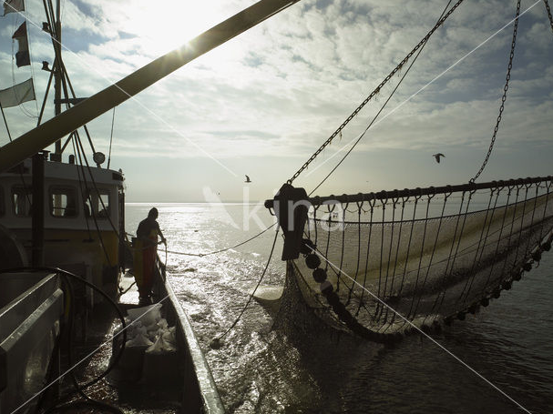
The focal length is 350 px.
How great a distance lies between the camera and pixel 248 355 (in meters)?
8.53

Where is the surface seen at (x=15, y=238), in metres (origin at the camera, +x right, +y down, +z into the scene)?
(-3.78, 0.46, 4.95)

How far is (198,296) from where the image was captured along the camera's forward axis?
50.5 feet

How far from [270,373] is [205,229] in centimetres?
6757

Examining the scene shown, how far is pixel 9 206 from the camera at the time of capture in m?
7.41

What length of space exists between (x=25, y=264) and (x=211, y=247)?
37327mm

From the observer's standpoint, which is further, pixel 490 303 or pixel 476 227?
pixel 490 303

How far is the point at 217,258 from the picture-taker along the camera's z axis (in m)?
29.2

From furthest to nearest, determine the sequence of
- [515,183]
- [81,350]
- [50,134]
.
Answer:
[515,183], [81,350], [50,134]

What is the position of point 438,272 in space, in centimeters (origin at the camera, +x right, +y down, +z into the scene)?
(398, 161, 854)

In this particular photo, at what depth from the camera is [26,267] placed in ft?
10.6

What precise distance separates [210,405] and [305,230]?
4.35m

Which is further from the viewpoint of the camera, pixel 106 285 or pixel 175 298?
pixel 106 285

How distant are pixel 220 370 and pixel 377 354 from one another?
13.5 ft

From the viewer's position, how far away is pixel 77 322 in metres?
6.37

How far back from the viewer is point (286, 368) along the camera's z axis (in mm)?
7789

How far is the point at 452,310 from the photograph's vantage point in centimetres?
863

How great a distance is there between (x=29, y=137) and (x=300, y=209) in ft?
12.3

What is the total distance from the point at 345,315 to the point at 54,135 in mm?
5319

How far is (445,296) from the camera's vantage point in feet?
28.4

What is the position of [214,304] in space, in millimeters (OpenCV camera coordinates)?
(-2500, 3939, 13888)

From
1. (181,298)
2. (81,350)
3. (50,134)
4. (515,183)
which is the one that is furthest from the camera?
(181,298)
